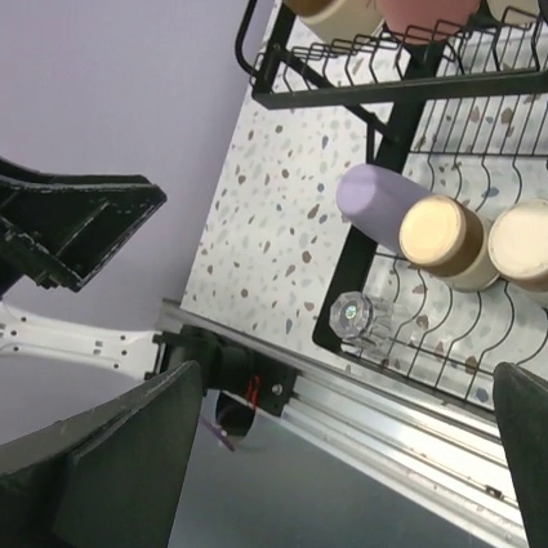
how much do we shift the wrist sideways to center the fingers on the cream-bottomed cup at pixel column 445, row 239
To line the gripper up with the cream-bottomed cup at pixel column 445, row 239, it needs to move 8.2 centimeters right.

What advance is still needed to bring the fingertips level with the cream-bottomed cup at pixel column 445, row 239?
Along the gripper's pointing direction, the cream-bottomed cup at pixel column 445, row 239 lies ahead of the fingertips by 24.5 centimeters.

